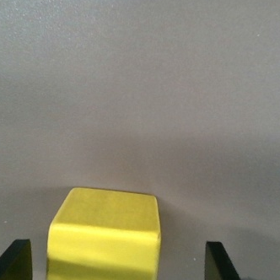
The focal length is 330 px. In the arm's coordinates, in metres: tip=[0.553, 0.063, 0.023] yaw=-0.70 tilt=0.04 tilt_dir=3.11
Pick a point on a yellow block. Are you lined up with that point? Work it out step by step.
Yellow block: at (103, 267)
Where the gripper would land: (121, 252)
Error right in the image ~ -0.006 m
Error up in the image ~ 0.005 m (measured parallel to the ground, though from here the point appears below the landing spot)
Image right, in the arm's axes = (cos(yaw), sin(yaw)) = (cos(-0.70), sin(-0.70)) = (0.765, -0.644)
Image up, in the arm's axes = (-sin(yaw), cos(yaw)) = (0.644, 0.765)
Move = error right * image right + error up * image up = -0.006 * (0.765, -0.644) + 0.005 * (0.644, 0.765) = (-0.001, 0.008) m
New position = tip + move = (0.553, 0.063) + (-0.001, 0.008) = (0.552, 0.071) m
Distance to move = sqrt((-0.001)**2 + 0.008**2) = 0.008 m
Lined up (within 0.02 m)? 0.008 < 0.02, so yes
